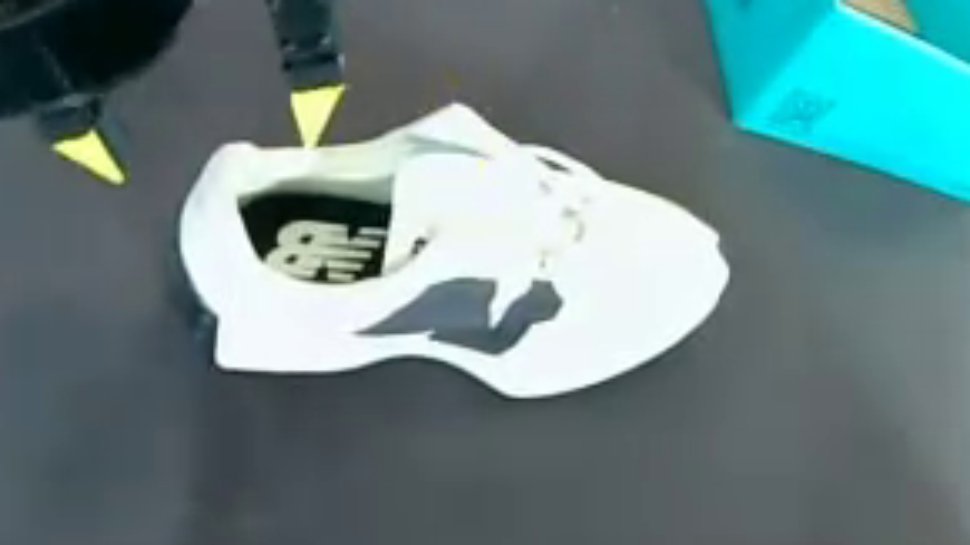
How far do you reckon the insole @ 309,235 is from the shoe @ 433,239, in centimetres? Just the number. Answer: 8.4
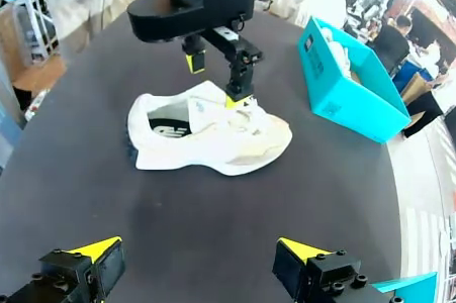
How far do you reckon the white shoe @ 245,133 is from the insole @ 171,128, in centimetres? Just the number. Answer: 12.0
